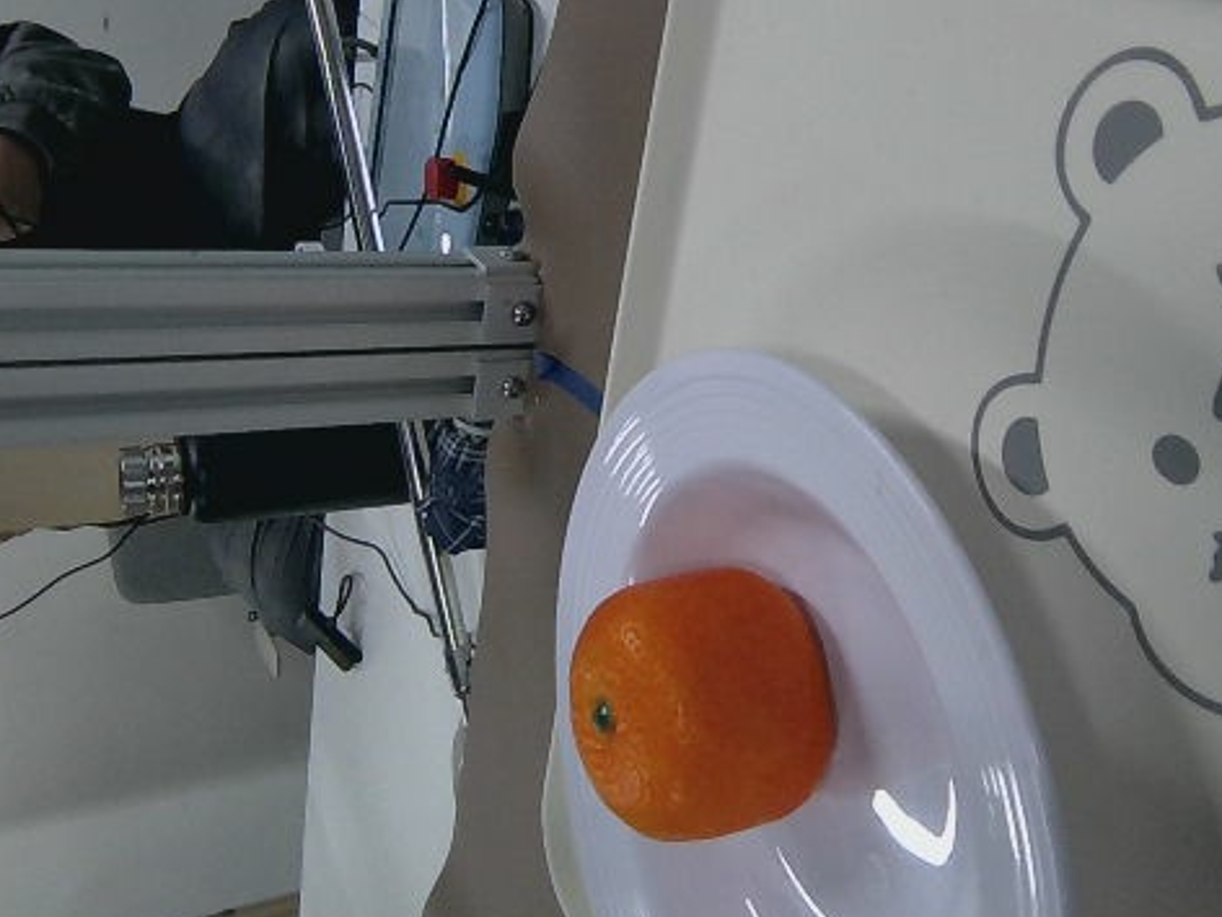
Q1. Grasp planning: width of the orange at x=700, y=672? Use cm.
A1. Roughly 7 cm.

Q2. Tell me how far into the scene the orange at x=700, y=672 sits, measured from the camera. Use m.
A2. Maybe 0.30 m.

